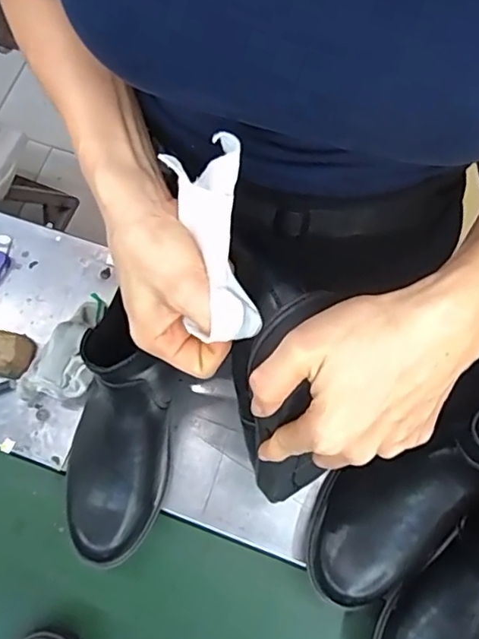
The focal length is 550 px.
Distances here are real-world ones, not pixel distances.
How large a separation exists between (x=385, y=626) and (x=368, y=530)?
8.2 cm

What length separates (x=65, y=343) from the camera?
51.8cm

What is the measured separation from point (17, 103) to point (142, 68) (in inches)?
62.29

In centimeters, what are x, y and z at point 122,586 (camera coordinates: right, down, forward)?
(-11.5, 26.0, 56.0)

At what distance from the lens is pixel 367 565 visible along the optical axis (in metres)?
0.476

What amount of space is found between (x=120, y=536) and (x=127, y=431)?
0.095m

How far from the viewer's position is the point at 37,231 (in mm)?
616

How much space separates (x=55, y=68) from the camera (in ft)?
1.083

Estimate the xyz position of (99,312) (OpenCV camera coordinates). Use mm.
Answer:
(-142, -8, 560)

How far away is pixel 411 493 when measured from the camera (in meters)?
0.464

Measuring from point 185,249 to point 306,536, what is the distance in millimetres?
341

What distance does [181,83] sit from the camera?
244 millimetres

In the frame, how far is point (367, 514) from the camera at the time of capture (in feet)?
1.565

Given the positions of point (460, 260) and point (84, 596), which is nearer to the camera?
point (460, 260)

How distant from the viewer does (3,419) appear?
0.560 metres

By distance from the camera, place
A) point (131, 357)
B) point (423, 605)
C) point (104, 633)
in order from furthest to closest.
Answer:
point (104, 633)
point (423, 605)
point (131, 357)

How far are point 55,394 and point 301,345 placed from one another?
324 mm

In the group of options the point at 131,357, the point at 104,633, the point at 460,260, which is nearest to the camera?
the point at 460,260

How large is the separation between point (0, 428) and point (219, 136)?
41.1cm

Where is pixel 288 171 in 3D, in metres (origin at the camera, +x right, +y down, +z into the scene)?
(0.029, -0.088, 0.321)

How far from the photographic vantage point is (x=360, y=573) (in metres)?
0.476

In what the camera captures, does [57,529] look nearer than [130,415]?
No

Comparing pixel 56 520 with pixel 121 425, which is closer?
pixel 121 425
